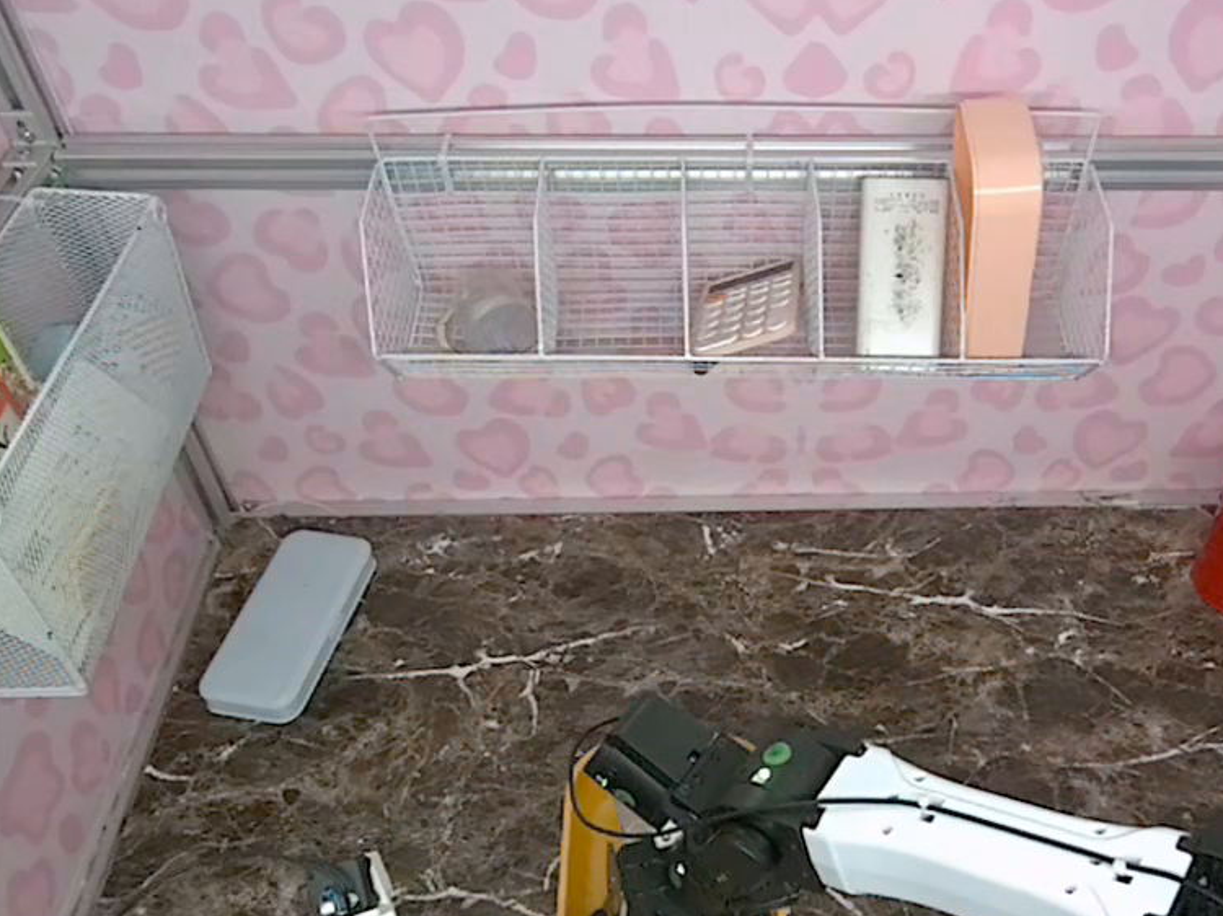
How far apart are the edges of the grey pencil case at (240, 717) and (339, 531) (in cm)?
21.3
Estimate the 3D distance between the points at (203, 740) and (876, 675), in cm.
59.7
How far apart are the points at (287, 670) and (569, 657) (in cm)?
24.8
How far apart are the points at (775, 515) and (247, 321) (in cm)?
52.6
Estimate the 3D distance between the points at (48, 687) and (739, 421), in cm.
64.5
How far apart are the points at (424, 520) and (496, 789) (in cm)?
33.4
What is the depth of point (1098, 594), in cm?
116.2
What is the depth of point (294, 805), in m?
1.021
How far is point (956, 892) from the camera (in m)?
0.578
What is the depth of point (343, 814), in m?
1.019
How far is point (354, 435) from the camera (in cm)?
121.4
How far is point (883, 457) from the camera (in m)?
1.236
